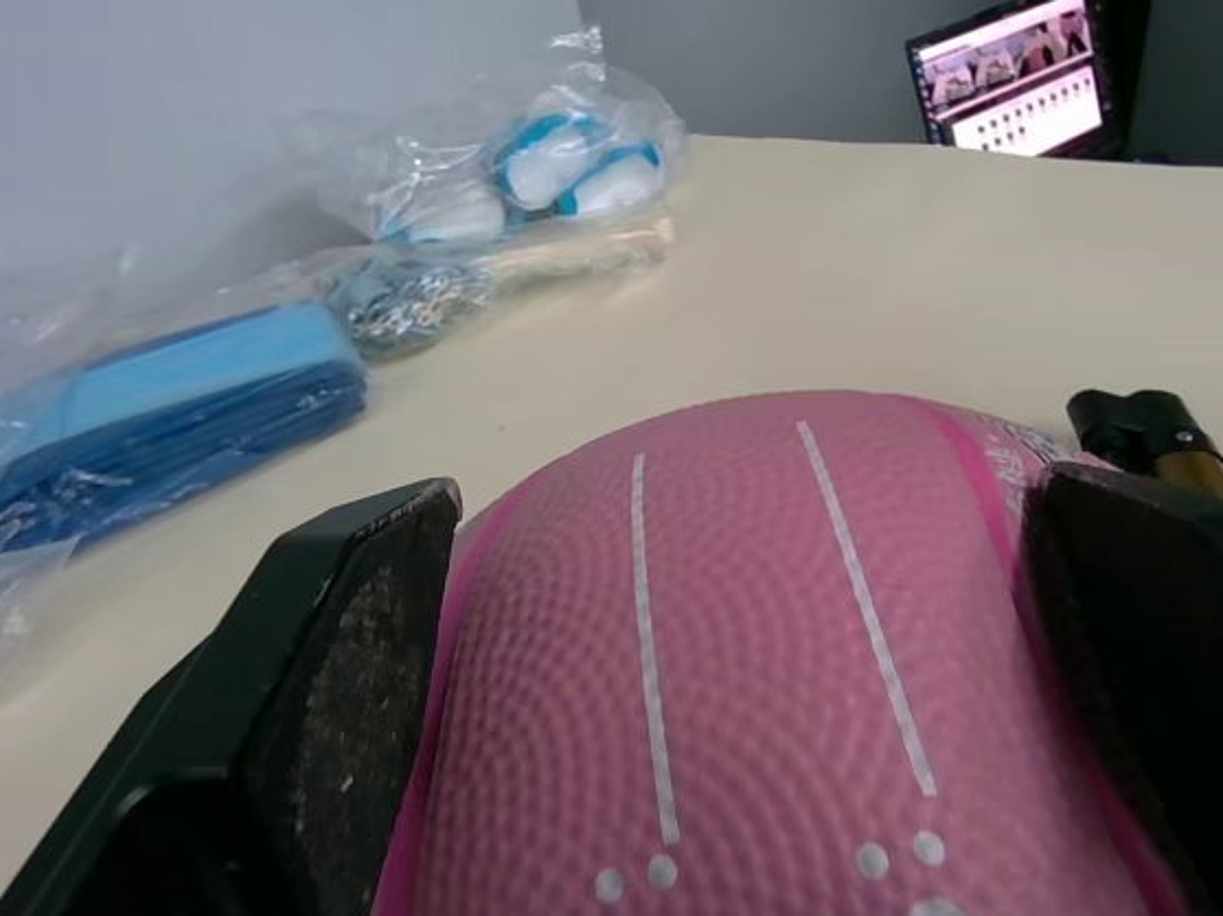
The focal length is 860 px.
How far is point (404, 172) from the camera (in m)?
0.599
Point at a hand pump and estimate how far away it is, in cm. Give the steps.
Pixel: (1162, 441)
Opposite edges: (1066, 406), (1221, 455)
Apparent size = √((1221 - 1066)² + (455 - 406)²) = 163 px
True size ≈ 5.6 cm
Depth = focal length × true size / apparent size = 860 × 5.6 / 163 = 29.5 cm
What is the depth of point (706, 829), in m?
0.068
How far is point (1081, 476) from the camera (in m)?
0.089
